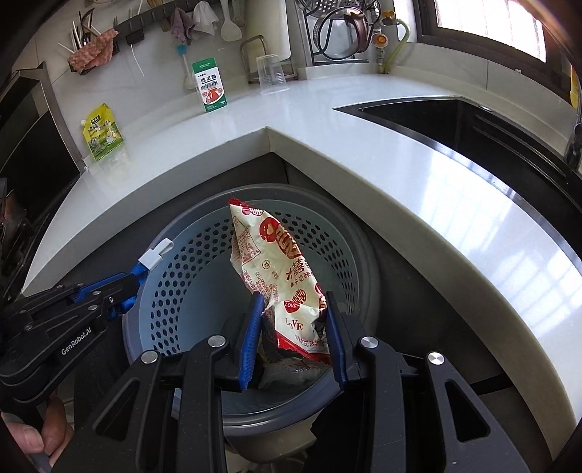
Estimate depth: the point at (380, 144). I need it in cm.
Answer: 17.3
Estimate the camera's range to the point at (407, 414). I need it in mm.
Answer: 57
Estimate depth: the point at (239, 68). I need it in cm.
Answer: 59.0
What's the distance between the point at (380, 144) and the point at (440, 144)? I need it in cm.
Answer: 6.8
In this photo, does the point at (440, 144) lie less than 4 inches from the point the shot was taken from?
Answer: no
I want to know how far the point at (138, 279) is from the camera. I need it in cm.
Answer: 15.7
